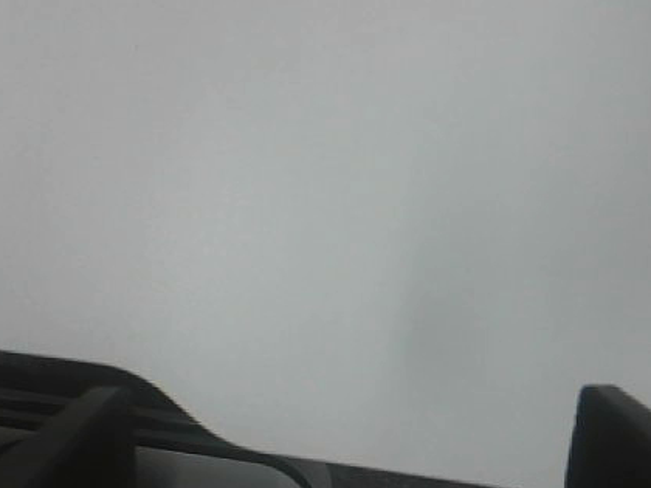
Tell me the distance from the viewpoint to the surface at (382,242).

That's 28.2 cm.

The surface at (285,56) is how far from the camera?

I'd estimate 28.5 cm.

is the camera less than 10 cm away from the surface at (363,422)
True or false?

false

Check whether the distance from the camera to the surface at (96,182) is below 20 cm. True or false?

false

What's the camera depth reading for the surface at (228,16)?

Approximately 28.8 cm.

